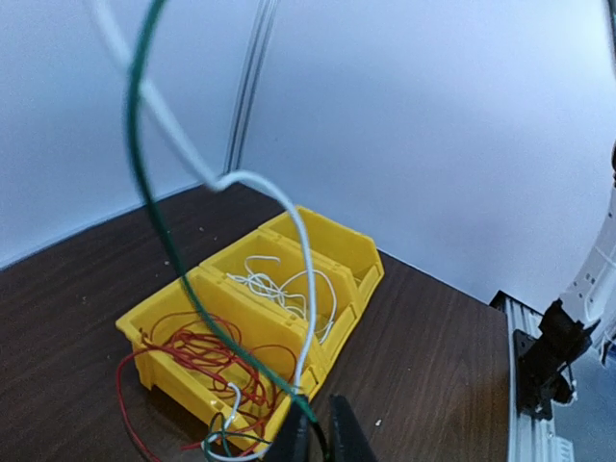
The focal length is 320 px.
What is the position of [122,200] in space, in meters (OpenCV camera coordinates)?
(-0.359, -0.074, 0.524)

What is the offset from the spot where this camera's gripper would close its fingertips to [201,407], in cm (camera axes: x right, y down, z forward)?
(-10.2, 9.4, 15.3)

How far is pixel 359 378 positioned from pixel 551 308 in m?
0.297

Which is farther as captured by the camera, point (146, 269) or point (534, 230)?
point (534, 230)

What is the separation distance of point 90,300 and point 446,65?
2.266ft

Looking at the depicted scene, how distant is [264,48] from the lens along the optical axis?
2.131 ft

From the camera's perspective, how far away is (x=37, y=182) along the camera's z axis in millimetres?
352

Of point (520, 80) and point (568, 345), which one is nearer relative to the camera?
point (568, 345)

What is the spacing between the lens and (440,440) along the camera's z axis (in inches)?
12.14

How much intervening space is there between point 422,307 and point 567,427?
0.327 metres

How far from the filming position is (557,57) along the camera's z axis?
0.415 m

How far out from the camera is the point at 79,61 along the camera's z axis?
1.079 feet

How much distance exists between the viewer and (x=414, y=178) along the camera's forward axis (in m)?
0.629

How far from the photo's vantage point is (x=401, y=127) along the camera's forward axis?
1.973ft

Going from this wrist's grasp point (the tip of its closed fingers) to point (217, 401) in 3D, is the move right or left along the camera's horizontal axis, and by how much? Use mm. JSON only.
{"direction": "left", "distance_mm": 77}

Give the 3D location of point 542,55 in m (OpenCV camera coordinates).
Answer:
(0.415, -0.340, 0.428)

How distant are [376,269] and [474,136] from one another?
1.057 ft

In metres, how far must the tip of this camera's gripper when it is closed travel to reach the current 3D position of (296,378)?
0.213

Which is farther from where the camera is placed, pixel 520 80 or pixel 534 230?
pixel 534 230

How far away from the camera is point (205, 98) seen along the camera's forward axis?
606 mm

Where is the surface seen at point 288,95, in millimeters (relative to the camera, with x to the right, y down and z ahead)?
(-63, -325, 678)

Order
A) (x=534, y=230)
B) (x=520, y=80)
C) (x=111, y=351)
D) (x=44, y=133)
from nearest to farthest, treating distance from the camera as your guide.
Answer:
(x=111, y=351)
(x=44, y=133)
(x=520, y=80)
(x=534, y=230)

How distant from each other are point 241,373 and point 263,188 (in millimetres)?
474

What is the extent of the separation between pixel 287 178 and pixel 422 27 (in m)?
0.453

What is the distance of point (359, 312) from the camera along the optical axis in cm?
41.7

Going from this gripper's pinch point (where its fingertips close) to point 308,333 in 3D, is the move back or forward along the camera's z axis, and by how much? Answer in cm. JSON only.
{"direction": "forward", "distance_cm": 20.8}

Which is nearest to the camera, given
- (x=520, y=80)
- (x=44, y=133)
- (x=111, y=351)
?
(x=111, y=351)
